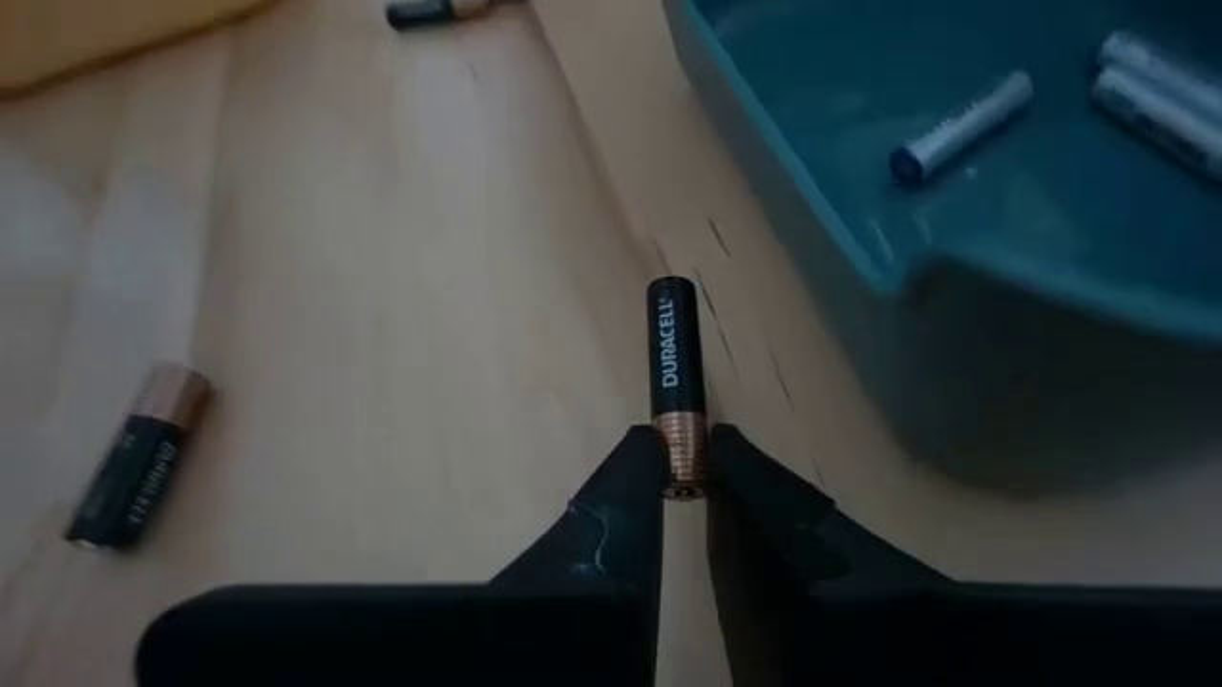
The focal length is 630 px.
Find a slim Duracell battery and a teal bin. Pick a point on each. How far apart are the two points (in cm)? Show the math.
Slim Duracell battery: at (117, 508), depth ≈ 15.0 cm
Teal bin: at (1016, 283), depth ≈ 5.9 cm
Offset in the image plane ≈ 16.6 cm
Depth offset = 15.0 - 5.9 = 9.1 cm
Total distance = √(offset in the image plane² + depth offset²) = √(16.6² + 9.1²) = 18.9 cm
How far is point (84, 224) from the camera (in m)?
0.235
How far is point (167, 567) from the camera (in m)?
0.150
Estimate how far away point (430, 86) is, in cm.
23.7
